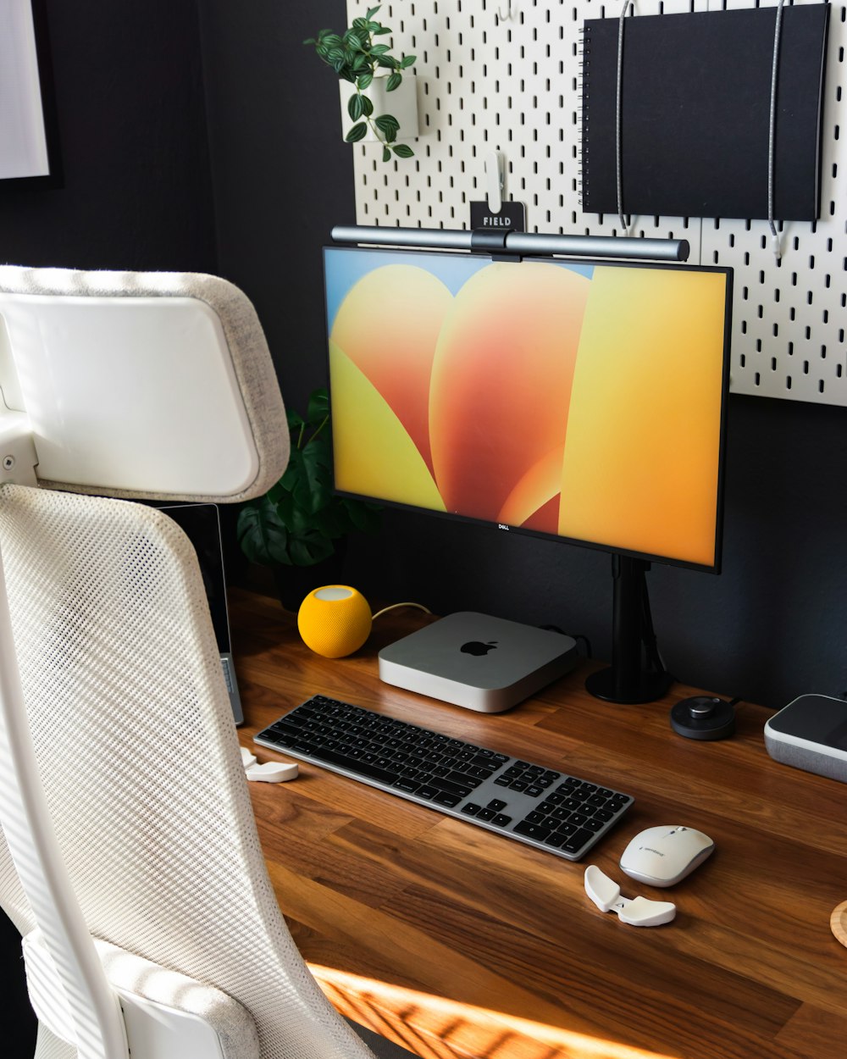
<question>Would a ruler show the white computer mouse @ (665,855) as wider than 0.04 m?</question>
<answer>Yes</answer>
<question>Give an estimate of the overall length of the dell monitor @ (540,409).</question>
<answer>0.56 m</answer>
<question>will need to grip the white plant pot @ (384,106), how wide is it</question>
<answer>0.10 m</answer>
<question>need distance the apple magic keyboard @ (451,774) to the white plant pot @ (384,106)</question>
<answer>0.93 m</answer>
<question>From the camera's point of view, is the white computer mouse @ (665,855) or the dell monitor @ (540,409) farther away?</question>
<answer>The dell monitor</answer>
